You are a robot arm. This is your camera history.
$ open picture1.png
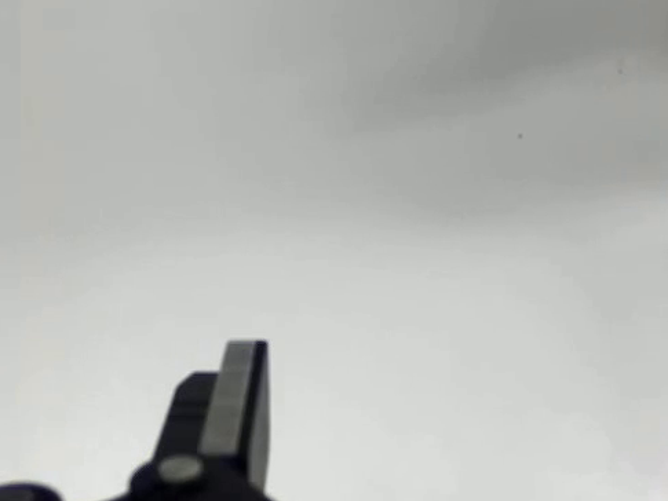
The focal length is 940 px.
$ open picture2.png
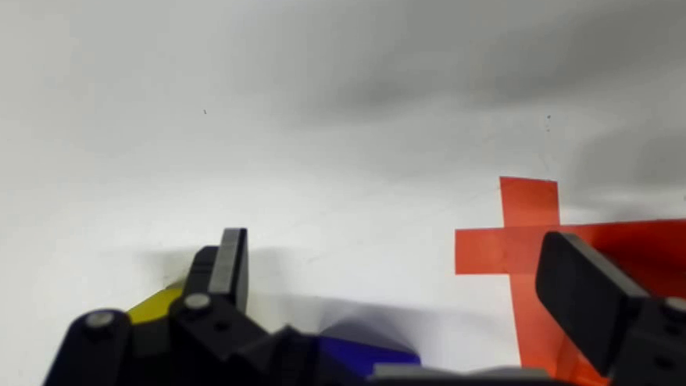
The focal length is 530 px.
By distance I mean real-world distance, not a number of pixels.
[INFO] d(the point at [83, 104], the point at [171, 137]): 6.2 centimeters
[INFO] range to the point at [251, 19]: 22.2 centimeters
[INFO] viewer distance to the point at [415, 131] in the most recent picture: 20.8 centimeters
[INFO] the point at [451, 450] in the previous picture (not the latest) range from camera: 24.8 centimeters
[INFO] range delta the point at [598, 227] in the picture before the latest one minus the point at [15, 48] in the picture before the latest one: -6.7 centimeters
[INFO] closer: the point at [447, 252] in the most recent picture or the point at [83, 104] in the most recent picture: the point at [447, 252] in the most recent picture
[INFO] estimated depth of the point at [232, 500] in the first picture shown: 10.9 centimeters
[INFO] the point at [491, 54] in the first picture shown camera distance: 22.2 centimeters
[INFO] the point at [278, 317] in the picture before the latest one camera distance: 26.3 centimeters
